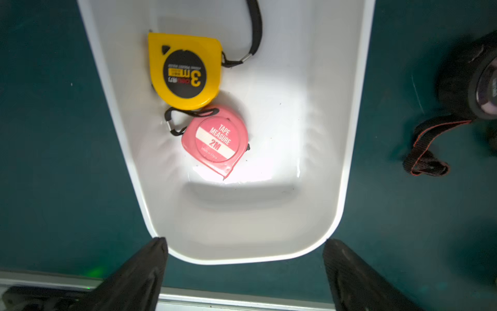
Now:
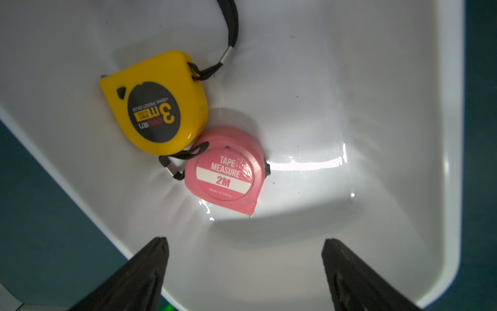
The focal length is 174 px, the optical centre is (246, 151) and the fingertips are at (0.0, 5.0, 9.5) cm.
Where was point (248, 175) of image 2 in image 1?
[235, 145]
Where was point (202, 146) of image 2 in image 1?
[214, 110]
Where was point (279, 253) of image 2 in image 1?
[235, 216]
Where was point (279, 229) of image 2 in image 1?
[239, 199]
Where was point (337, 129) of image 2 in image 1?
[297, 135]
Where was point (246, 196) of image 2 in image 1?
[227, 161]
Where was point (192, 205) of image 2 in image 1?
[175, 161]
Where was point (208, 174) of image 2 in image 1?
[206, 135]
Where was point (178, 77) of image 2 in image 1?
[213, 58]
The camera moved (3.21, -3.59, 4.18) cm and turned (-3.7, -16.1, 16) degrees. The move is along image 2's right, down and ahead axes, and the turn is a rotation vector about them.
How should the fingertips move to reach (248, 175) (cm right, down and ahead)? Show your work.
Match in image 1: (235, 145)
Lens distortion: small
Corrected for the turn = (235, 145) rotated by (3.7, 16.1, -16) degrees = (281, 130)
Disparity in y = 130 − 175 = -45 px
Pixels from centre = 130 − 151 = -21 px
Depth = (focal length × move down − pixels from centre × move ahead) ÷ disparity = (174 × (-3.59) − (-21) × 4.18) ÷ (-45) = (-624.66 − (-87.78)) ÷ (-45) = -536.88 ÷ (-45) = 11.9 cm
Right of the camera = (x − centre x) × depth ÷ focal length = (248 − 246) × 11.9 ÷ 174 = 0.1 cm
Down from the camera = (y − centre y) × depth ÷ focal length = (175 − 151) × 11.9 ÷ 174 = 1.6 cm
Offset = (right, down, depth) − fingertips = (0.1, 1.6, 11.9) − (0.0, 5.0, 9.5) = (0.1, -3.4, 2.4) cm
Would closing now pinch that exact spot? no
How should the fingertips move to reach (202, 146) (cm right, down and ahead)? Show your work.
Match in image 1: (214, 110)
Lens distortion: small
Corrected for the turn = (214, 110) rotated by (3.7, 16.1, -16) degrees = (251, 103)
Disparity in x = 251 − 202 = 49 px
Pixels from centre = 251 − 246 = 5 px
Depth = (focal length × move right − pixels from centre × move ahead) ÷ disparity = (174 × 3.21 − 5 × 4.18) ÷ 49 = (558.54 − 20.9) ÷ 49 = 537.64 ÷ 49 = 11.0 cm
Right of the camera = (x − centre x) × depth ÷ focal length = (202 − 246) × 11.0 ÷ 174 = -2.8 cm
Down from the camera = (y − centre y) × depth ÷ focal length = (146 − 151) × 11.0 ÷ 174 = -0.3 cm
Offset = (right, down, depth) − fingertips = (-2.8, -0.3, 11.0) − (0.0, 5.0, 9.5) = (-2.8, -5.3, 1.5) cm
Would closing now pinch that exact spot? no
